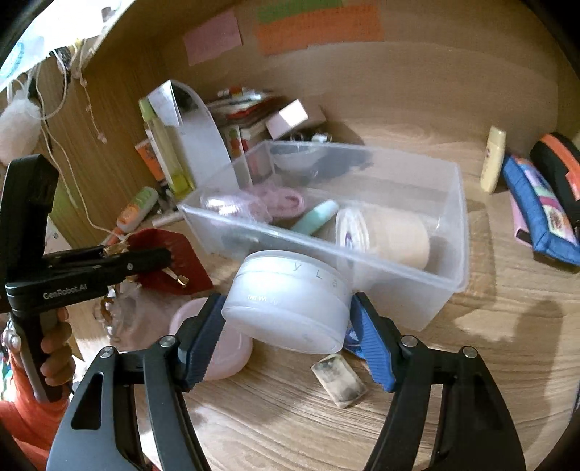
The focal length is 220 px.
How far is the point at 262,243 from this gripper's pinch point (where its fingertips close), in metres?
0.063

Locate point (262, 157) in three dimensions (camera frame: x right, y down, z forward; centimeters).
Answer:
(-3.3, -11.9, 30.0)

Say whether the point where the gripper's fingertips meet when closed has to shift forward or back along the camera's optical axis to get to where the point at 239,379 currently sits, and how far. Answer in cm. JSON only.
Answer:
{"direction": "forward", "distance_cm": 2.3}

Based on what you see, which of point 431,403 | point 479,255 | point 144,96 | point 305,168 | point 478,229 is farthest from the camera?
point 144,96

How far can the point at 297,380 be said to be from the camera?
5.68 inches

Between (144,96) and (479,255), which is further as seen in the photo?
(144,96)

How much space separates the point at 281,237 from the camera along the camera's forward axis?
15.1 centimetres

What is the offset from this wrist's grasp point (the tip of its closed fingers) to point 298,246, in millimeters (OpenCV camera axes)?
(7, -34, 22)

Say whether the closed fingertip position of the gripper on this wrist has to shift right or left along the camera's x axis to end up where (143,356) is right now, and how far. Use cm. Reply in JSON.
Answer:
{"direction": "left", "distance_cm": 5.7}

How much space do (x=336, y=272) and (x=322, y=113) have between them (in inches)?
12.62

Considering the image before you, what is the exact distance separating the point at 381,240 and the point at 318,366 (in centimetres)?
9.8

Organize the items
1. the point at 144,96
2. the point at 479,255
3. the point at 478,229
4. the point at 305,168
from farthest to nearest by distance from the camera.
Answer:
the point at 144,96 → the point at 305,168 → the point at 478,229 → the point at 479,255

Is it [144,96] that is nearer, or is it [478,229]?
[478,229]

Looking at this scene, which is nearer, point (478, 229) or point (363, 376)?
point (363, 376)

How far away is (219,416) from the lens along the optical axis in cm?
13.0

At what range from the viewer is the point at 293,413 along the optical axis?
0.411 ft

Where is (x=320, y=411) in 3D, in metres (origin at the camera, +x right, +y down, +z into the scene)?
(0.024, 0.119, 0.123)

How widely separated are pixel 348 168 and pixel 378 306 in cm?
17.6

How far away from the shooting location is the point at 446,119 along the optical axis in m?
0.237

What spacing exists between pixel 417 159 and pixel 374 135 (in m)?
0.149

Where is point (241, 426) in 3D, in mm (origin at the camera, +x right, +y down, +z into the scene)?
(-33, 137, 122)

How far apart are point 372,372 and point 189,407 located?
155mm

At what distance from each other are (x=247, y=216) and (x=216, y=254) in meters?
0.092

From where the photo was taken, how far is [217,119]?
0.943ft

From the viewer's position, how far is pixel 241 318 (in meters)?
0.101

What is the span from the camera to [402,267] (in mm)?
111

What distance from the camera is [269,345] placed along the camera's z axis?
0.560ft
